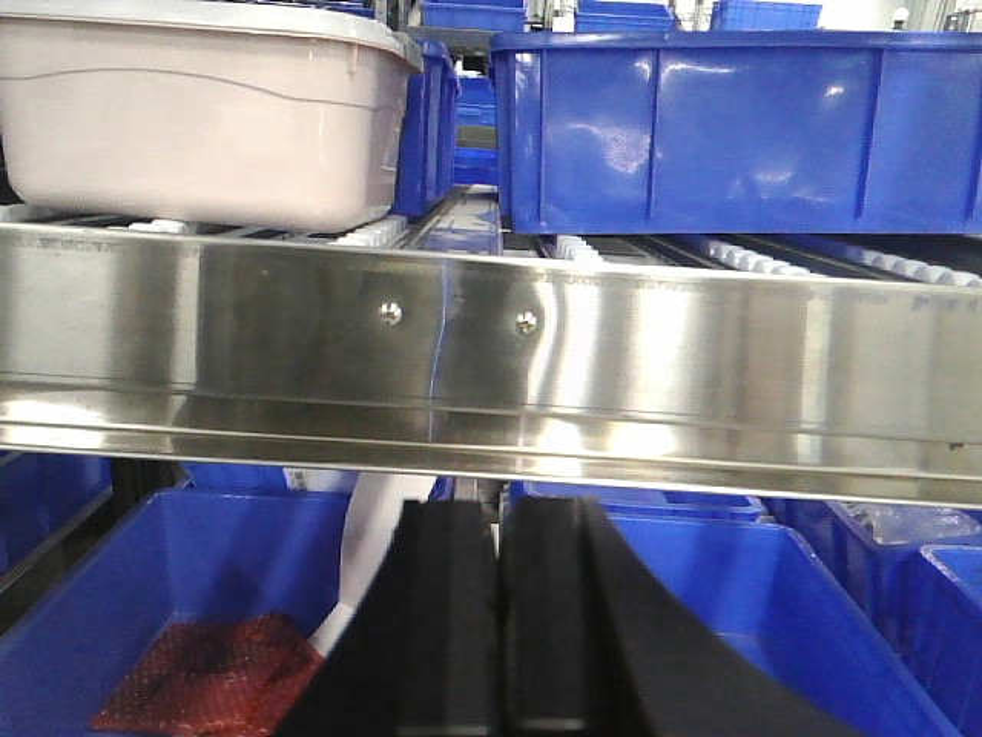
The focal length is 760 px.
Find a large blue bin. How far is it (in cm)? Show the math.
Pixel: (737, 129)
Edge pixels: (735, 33), (735, 232)
Size in the image = 232 - 33 = 199 px
True size ≈ 16.7 cm
Depth = focal length × true size / size in the image = 760 × 16.7 / 199 = 63.8 cm
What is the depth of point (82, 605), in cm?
75.1
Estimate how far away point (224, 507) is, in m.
0.968
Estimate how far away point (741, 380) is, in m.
0.327
